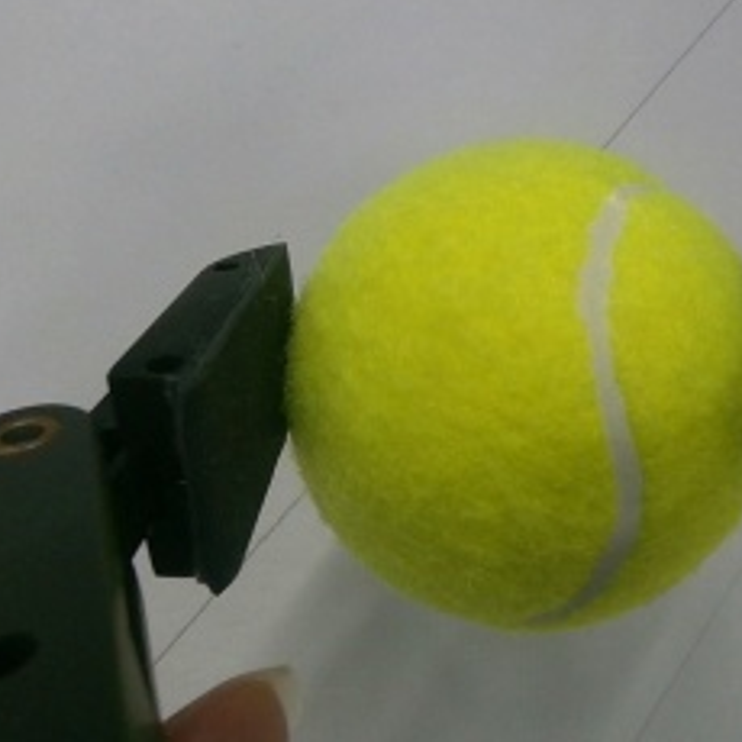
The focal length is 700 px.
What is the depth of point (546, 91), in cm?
20.2
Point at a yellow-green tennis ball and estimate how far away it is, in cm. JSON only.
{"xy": [530, 388], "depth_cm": 8.1}
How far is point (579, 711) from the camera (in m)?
0.151
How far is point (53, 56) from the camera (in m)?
0.191
